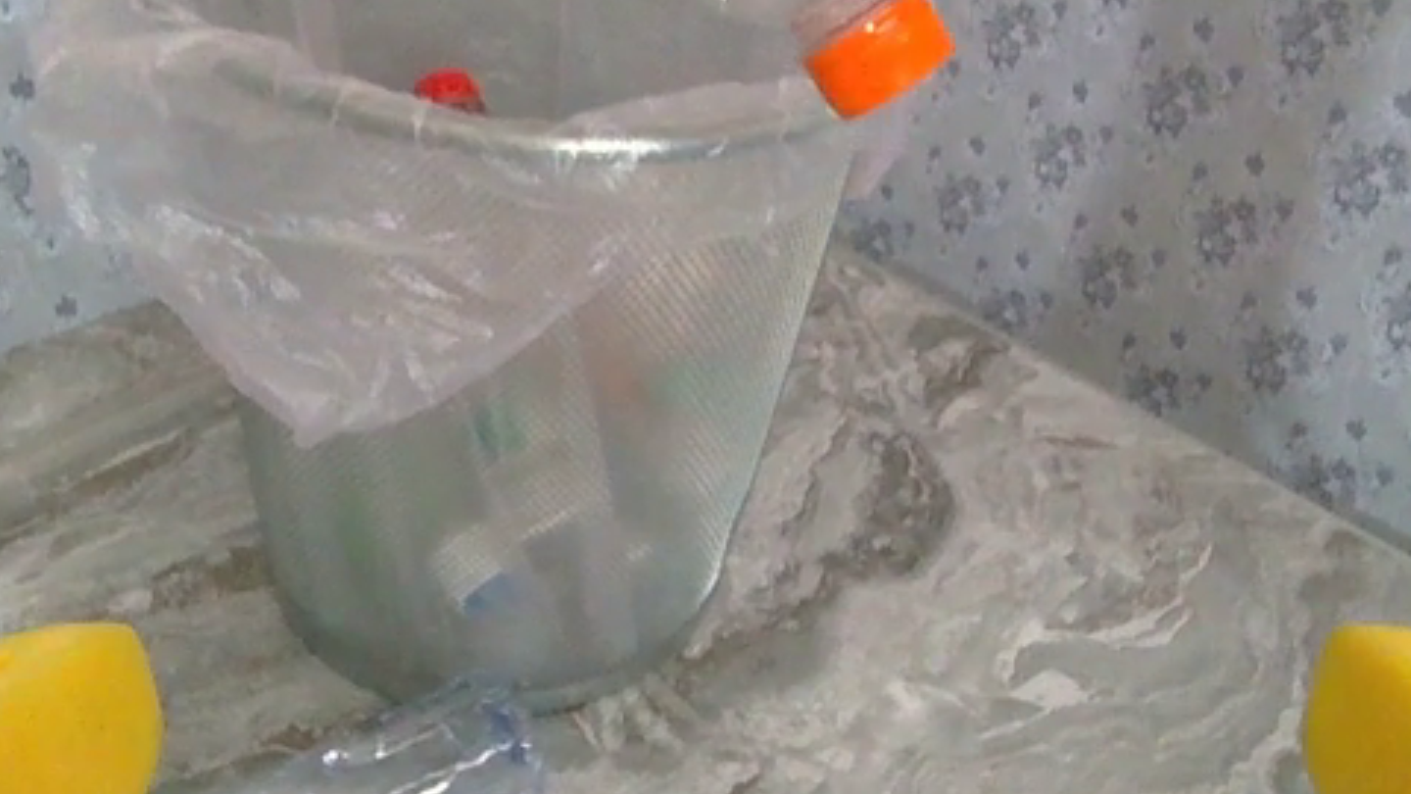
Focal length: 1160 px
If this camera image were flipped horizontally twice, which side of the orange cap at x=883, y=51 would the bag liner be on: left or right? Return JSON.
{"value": "left"}
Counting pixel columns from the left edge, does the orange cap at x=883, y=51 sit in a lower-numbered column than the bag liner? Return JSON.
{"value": "no"}
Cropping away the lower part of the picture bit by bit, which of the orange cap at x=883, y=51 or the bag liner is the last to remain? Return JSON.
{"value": "the orange cap"}
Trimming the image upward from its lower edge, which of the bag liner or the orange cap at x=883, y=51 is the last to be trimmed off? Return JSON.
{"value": "the orange cap"}
